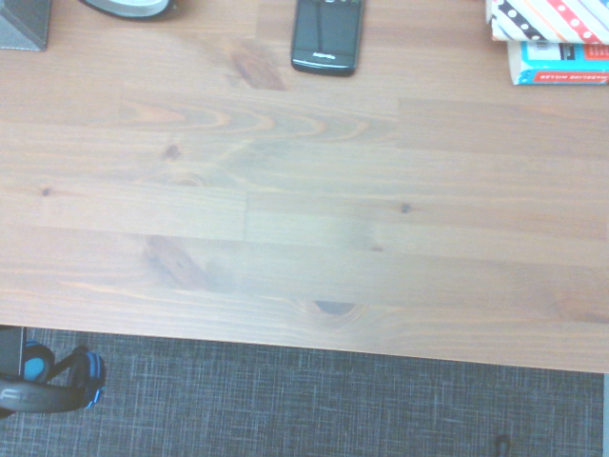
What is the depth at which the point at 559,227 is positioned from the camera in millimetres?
495

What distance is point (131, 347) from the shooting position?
1351mm

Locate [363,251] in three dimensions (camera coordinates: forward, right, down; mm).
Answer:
(496, 50, 25)

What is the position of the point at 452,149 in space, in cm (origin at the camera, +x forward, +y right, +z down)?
(50.4, 12.8, -6.5)

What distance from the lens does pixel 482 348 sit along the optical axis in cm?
48.4

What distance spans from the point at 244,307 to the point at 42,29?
0.306 m

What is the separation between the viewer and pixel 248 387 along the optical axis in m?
1.337

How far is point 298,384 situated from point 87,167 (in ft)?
3.094

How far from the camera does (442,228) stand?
1.624 ft

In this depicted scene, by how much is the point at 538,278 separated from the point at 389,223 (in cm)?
13.2

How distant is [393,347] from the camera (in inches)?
19.16

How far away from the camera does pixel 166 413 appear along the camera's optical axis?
1.341 meters

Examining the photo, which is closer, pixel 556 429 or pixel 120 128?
pixel 120 128

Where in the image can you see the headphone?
(49, 383)

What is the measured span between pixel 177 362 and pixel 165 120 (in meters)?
0.948

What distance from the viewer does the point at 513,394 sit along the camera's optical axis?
131.7cm

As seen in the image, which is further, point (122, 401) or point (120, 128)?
point (122, 401)
